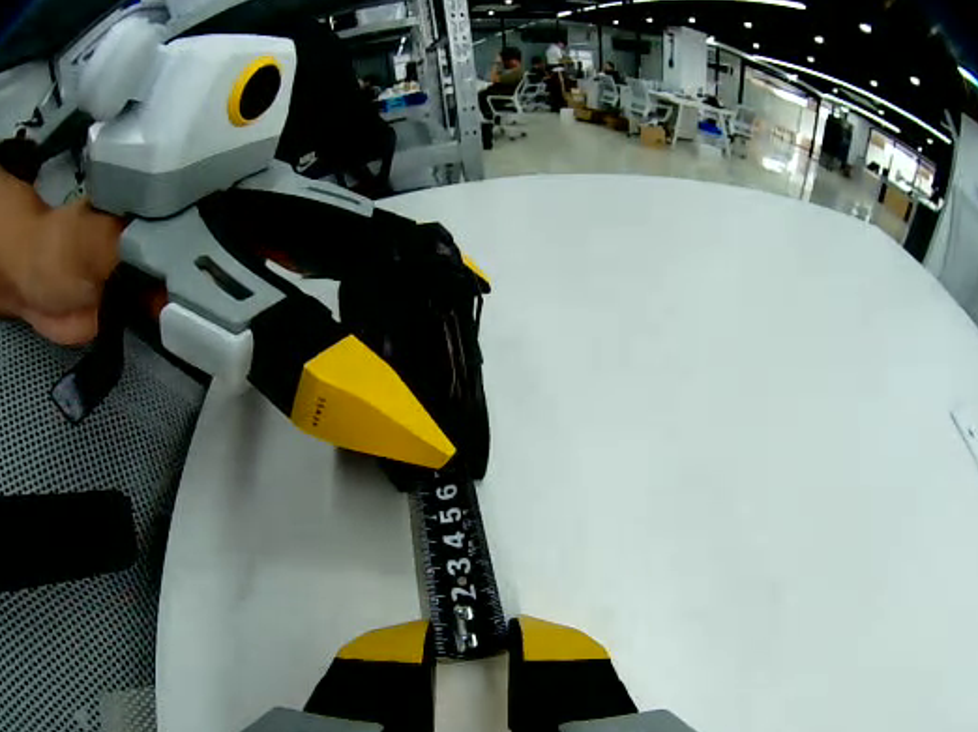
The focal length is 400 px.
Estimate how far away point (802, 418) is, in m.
0.157
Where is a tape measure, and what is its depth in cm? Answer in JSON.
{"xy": [458, 579], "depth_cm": 11.4}
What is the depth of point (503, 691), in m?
0.110
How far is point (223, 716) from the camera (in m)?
0.102
